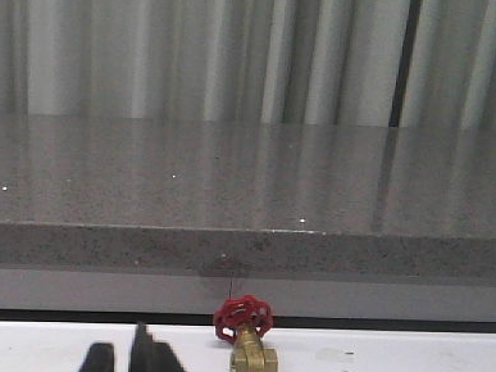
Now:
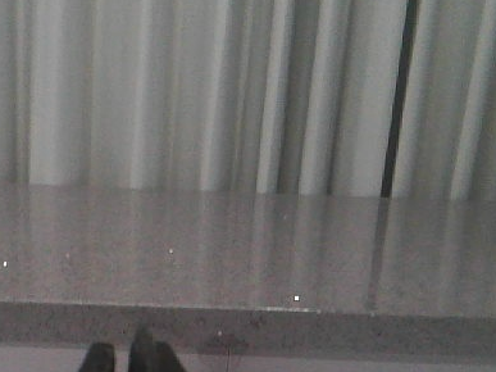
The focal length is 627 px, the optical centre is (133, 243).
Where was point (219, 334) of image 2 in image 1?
[223, 256]
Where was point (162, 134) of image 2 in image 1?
[164, 62]
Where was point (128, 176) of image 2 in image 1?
[130, 106]
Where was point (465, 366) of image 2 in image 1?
[471, 287]
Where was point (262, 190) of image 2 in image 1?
[266, 120]
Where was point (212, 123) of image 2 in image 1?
[216, 50]
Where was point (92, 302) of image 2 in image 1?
[94, 223]
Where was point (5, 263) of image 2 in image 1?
[5, 188]
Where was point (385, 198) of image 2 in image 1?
[393, 127]
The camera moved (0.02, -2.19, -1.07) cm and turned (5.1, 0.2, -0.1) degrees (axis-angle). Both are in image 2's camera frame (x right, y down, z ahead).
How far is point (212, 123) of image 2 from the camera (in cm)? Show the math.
Same point in image 1: (216, 50)
Lens distortion: small
Corrected for the turn = (216, 50) rotated by (-5.1, -0.2, 0.1) degrees = (212, 110)
Parallax in y = 110 - 123 = -13 px
Pixels from centre = 110 - 243 = -133 px
Depth = (focal length × move down - pixels from centre × move ahead) / parallax = (627 × (-2.19) - (-133) × (-1.07)) / (-13) = (-1373.13 - 142.31) / (-13) = -1515.44 / (-13) = 116.6 cm
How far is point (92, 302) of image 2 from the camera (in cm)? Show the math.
Same point in image 1: (94, 223)
Lens distortion: small
Corrected for the turn = (94, 223) rotated by (-5.1, -0.2, 0.1) degrees = (92, 279)
Parallax in y = 279 - 302 = -23 px
Pixels from centre = 279 - 243 = 36 px
Depth = (focal length × move down - pixels from centre × move ahead) / parallax = (627 × (-2.19) - 36 × (-1.07)) / (-23) = (-1373.13 - (-38.52)) / (-23) = -1334.61 / (-23) = 58.0 cm
